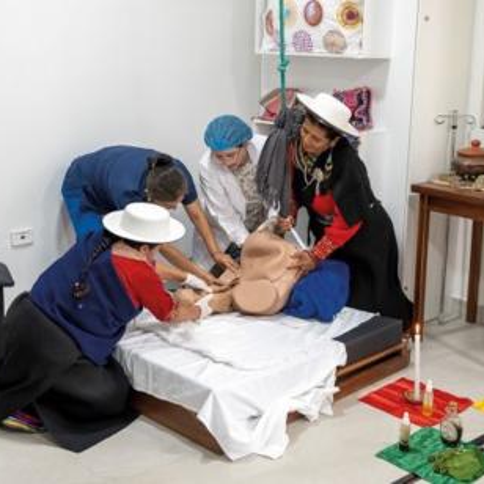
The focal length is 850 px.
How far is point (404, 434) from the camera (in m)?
3.009
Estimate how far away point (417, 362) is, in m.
3.389
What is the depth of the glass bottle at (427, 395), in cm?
333.8
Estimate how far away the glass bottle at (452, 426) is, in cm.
302.7
